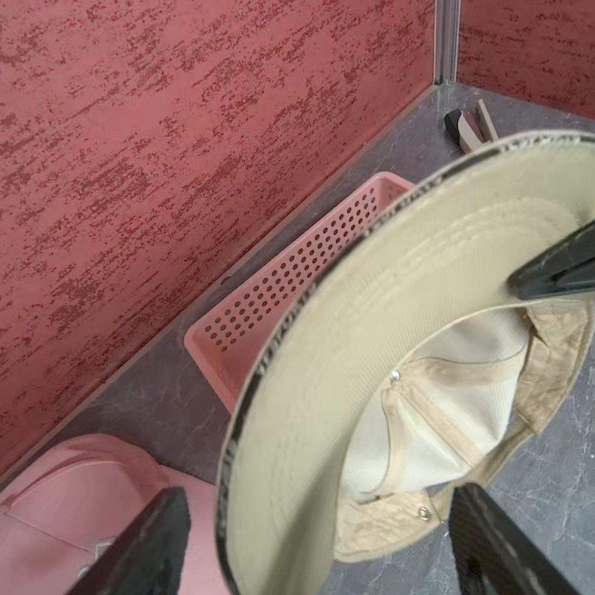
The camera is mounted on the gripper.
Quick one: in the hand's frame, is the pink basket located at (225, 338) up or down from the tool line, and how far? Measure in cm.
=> 19.1 cm down.
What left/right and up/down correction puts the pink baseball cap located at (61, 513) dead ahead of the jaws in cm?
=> 23.3 cm to the left and 24.2 cm down.
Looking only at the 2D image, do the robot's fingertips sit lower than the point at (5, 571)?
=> No.
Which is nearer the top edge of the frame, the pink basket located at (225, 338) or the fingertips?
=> The pink basket located at (225, 338).
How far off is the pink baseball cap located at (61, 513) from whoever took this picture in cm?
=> ~34.9 cm.
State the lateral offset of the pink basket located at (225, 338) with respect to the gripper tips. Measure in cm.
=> 11.8 cm to the left.
